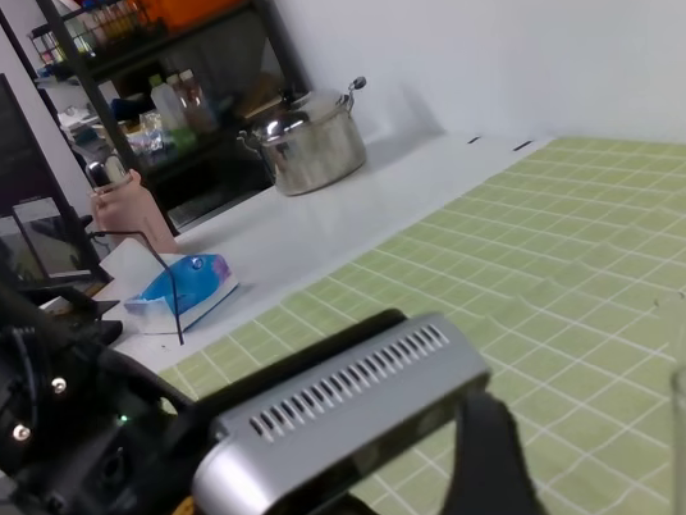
<question>Which of the surface at <513, 33> and the surface at <46, 17> is at the greater distance from the camera?
a: the surface at <513, 33>
b: the surface at <46, 17></question>
<answer>b</answer>
<question>Determine whether the surface at <476, 188> or the surface at <114, 105> is closer to the camera.
a: the surface at <114, 105>
b: the surface at <476, 188></question>
<answer>b</answer>
<question>The surface at <329, 286> is how far from the camera?
a: 171.7 centimetres
b: 98.5 centimetres</question>
<answer>b</answer>
<question>how far away is the surface at <329, 286> from the surface at <513, 33>
a: 101.6 centimetres
b: 46.8 centimetres
c: 220.6 centimetres</question>
<answer>b</answer>
